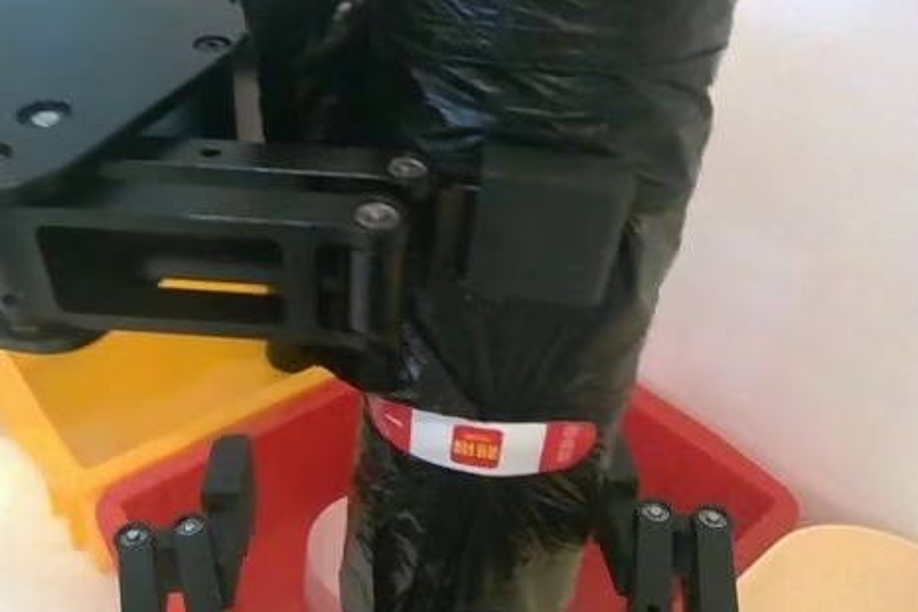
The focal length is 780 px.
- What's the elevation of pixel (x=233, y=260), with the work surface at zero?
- 26.7cm
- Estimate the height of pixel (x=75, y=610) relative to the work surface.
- 0.0cm
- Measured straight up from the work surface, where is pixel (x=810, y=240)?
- 16.6cm
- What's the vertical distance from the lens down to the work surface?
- 31.9cm
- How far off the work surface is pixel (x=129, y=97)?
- 28.1cm
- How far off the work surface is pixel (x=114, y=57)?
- 28.2cm
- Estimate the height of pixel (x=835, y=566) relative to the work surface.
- 5.6cm
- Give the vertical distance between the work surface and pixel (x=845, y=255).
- 16.7cm
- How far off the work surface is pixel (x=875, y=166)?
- 20.4cm
